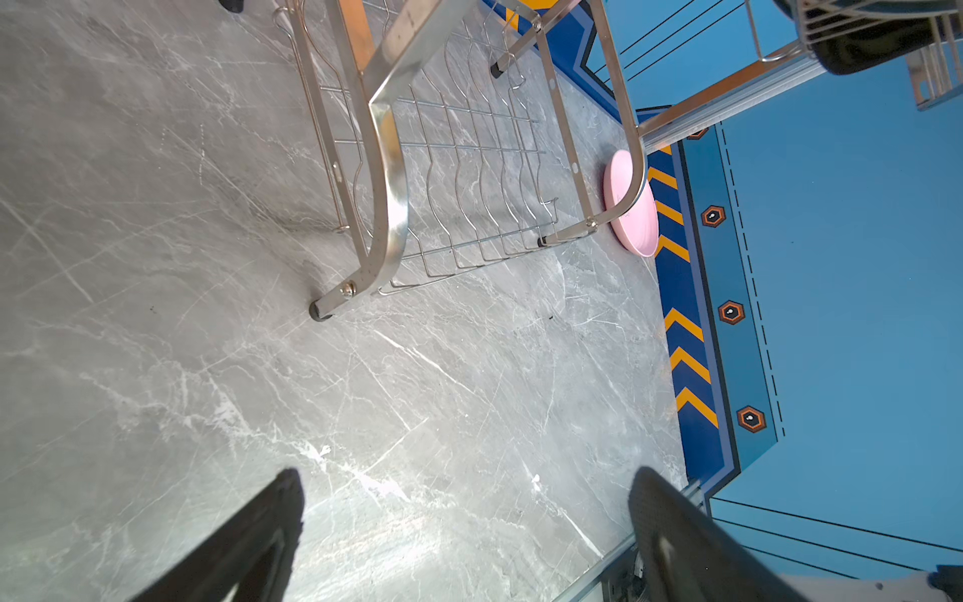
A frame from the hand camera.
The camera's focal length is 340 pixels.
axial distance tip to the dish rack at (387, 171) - 91mm.
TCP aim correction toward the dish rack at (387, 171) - Left by 33mm, then up by 67mm.
